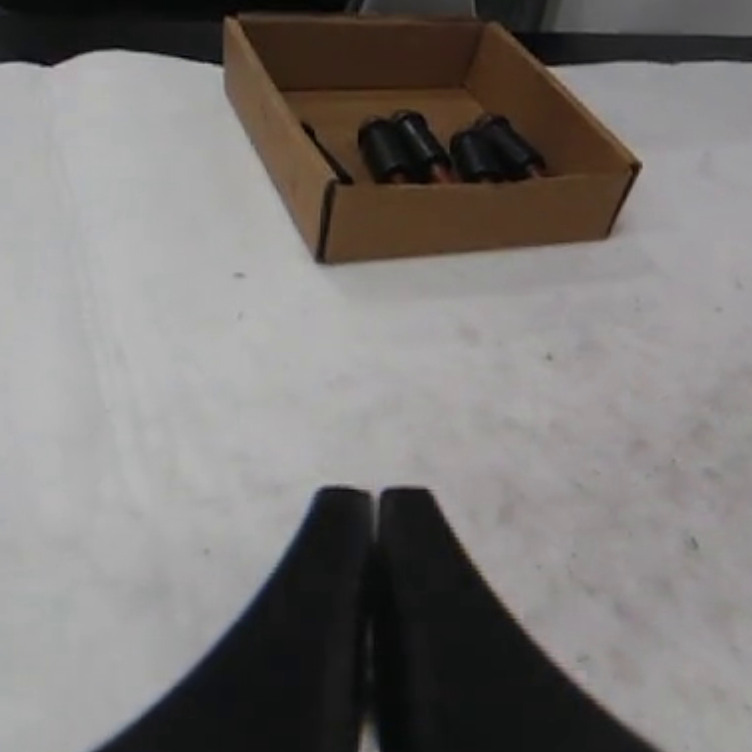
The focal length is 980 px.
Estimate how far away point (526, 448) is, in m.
0.345
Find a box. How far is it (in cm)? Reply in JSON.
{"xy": [464, 215], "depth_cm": 42.1}
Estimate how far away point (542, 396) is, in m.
0.369
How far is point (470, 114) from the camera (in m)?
0.540
